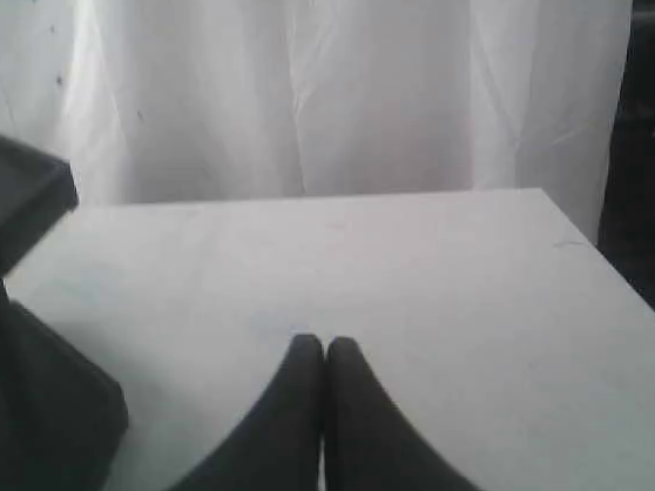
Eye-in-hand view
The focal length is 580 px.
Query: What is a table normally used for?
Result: Putting things on
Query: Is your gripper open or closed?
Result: My gripper looks closed, or very nearly so.
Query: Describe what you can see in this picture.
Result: A bare white tabletop stretches out in front of a hanging white sheet, with dark gripper fingers at the bottom and a dark object at the left edge.
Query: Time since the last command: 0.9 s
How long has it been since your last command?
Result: It has been 0.9 seconds since my last command.
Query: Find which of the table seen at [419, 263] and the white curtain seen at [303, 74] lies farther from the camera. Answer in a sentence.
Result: Between the table seen at [419, 263] and the white curtain seen at [303, 74], the greater distance from the camera belongs to the white curtain.
